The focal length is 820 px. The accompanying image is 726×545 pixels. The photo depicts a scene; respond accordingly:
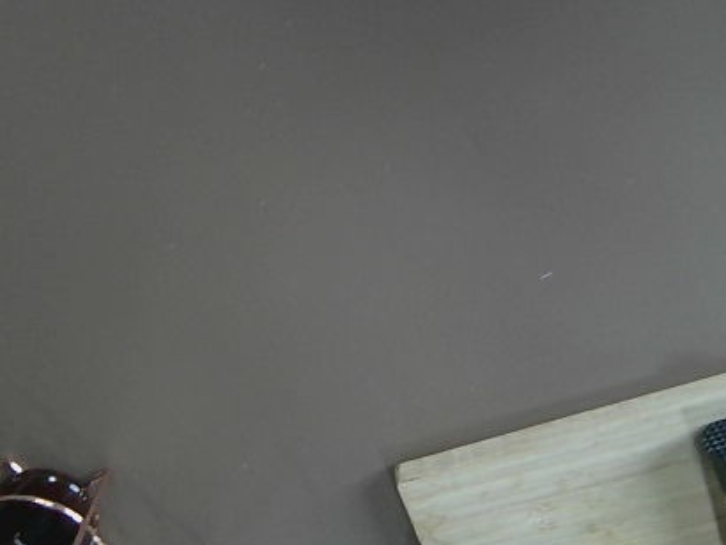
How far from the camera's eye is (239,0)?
14.26 inches

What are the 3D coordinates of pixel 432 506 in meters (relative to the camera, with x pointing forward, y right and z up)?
(0.469, 0.040, -0.133)

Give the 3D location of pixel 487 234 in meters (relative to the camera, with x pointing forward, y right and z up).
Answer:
(0.415, 0.063, 0.019)

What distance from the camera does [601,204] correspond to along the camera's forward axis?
16.15 inches

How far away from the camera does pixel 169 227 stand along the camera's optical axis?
40.7 centimetres

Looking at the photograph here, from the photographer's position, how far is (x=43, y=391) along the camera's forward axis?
447 mm

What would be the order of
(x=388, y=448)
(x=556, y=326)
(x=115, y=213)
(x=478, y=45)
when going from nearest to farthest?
(x=478, y=45) < (x=115, y=213) < (x=556, y=326) < (x=388, y=448)

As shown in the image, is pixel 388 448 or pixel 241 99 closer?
pixel 241 99

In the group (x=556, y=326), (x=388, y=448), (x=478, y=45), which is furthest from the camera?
(x=388, y=448)

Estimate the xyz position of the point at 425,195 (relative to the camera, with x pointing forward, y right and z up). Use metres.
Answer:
(0.405, 0.031, 0.038)

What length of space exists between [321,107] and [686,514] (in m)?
0.309

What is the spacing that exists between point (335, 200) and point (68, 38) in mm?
145

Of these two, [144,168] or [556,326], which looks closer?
[144,168]

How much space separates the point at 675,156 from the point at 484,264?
0.105m

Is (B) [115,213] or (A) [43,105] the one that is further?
(B) [115,213]

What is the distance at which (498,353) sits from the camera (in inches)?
17.48

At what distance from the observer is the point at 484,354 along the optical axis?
1.458 ft

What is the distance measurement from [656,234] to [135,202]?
0.856ft

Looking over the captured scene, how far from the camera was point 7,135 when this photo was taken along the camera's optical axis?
38.5 cm

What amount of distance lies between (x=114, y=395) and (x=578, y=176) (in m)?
0.273

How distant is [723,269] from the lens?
1.403ft

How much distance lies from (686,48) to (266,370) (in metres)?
0.262

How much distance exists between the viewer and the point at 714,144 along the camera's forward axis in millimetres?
399
